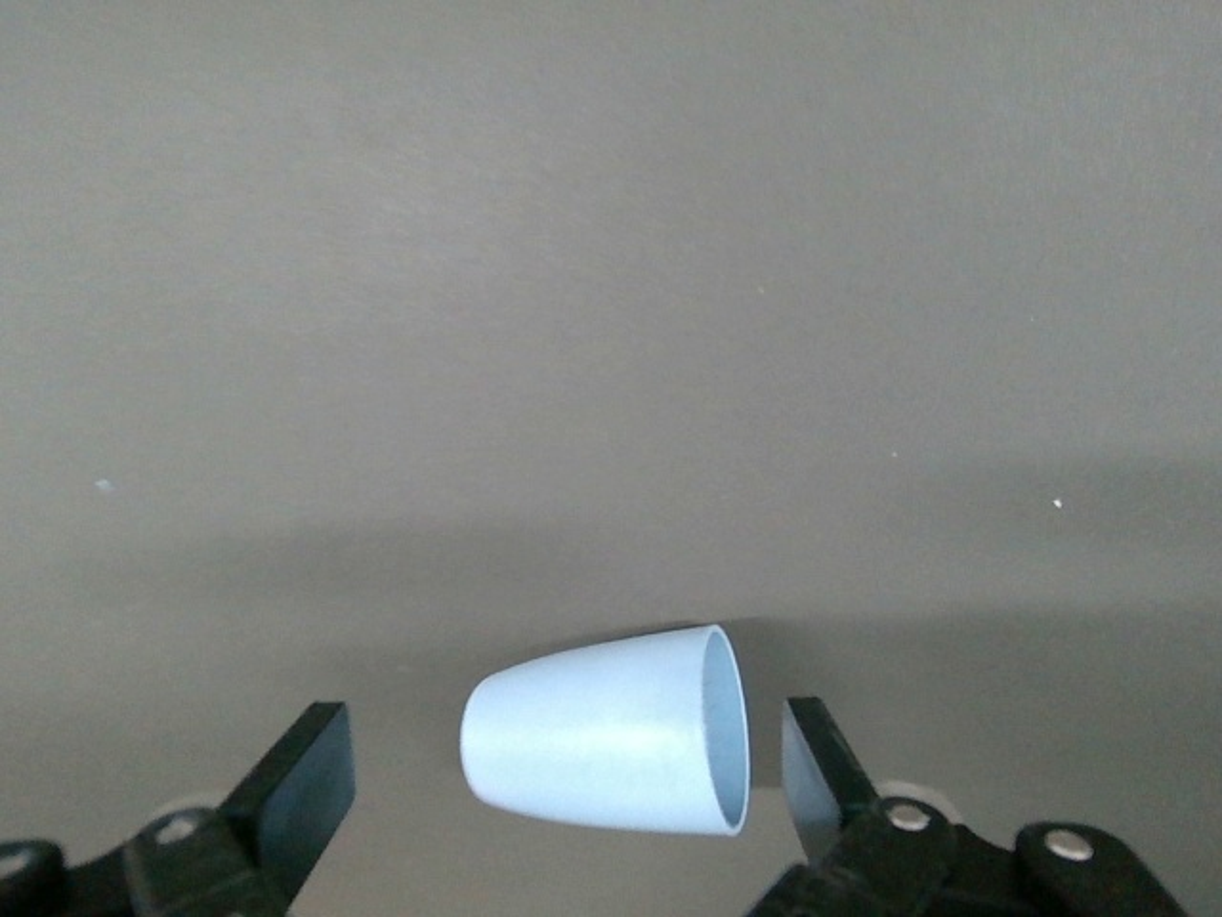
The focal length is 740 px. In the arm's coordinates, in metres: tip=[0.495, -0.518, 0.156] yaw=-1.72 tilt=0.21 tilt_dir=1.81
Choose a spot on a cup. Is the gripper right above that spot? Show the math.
Cup: pixel (621, 734)
Where the gripper would land: (666, 547)
Error right in the image ≈ -0.008 m
Error up in the image ≈ -0.051 m
Image right, in the arm's axes = (cos(yaw), sin(yaw)) = (cos(-1.72), sin(-1.72)) = (-0.149, -0.989)
Image up, in the arm's axes = (-sin(yaw), cos(yaw)) = (0.989, -0.149)
Move = error right × image right + error up × image up = -0.008 × (-0.149, -0.989) + (-0.051) × (0.989, -0.149) = (-0.049, 0.016) m
New position = tip + move = (0.495, -0.518) + (-0.049, 0.016) = (0.446, -0.502) m
Length of the move = √((-0.049)² + 0.016²) = 0.052 m
Lined up (within 0.02 m)? 0.052 ≥ 0.02, so no
